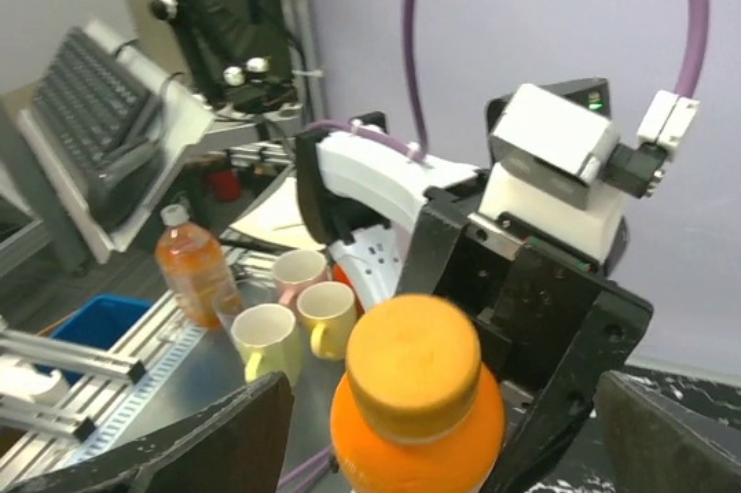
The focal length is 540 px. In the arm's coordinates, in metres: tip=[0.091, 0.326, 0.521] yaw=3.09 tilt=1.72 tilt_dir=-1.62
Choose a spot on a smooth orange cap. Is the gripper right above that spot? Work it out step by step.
Smooth orange cap: at (414, 348)
Spot straight below the gripper: (438, 380)
Error right in the picture ≈ -0.007 m
Error up in the picture ≈ 0.009 m
Picture right, in the arm's axes = (cos(yaw), sin(yaw)) = (cos(3.09), sin(3.09)) = (-0.999, 0.052)
Picture up, in the arm's axes = (-sin(yaw), cos(yaw)) = (-0.052, -0.999)
Move = error right × picture right + error up × picture up = -0.007 × (-0.999, 0.052) + 0.009 × (-0.052, -0.999) = (0.007, -0.009) m
New position = tip + move = (0.091, 0.326) + (0.007, -0.009) = (0.098, 0.317) m
Distance to move = √(0.007² + (-0.009)²) = 0.011 m
Lined up (within 0.02 m)? 0.011 < 0.02, so yes
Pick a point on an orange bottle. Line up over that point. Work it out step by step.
Orange bottle: at (417, 419)
Spot straight below the gripper: (438, 380)
Error right in the picture ≈ -0.006 m
Error up in the picture ≈ -0.008 m
Picture right, in the arm's axes = (cos(yaw), sin(yaw)) = (cos(3.09), sin(3.09)) = (-0.999, 0.052)
Picture up, in the arm's axes = (-sin(yaw), cos(yaw)) = (-0.052, -0.999)
Move = error right × picture right + error up × picture up = -0.006 × (-0.999, 0.052) + (-0.008) × (-0.052, -0.999) = (0.006, 0.008) m
New position = tip + move = (0.091, 0.326) + (0.006, 0.008) = (0.097, 0.334) m
Distance to move = √(0.006² + 0.008²) = 0.010 m
Lined up before the move (within 0.02 m)? 0.010 < 0.02, so yes
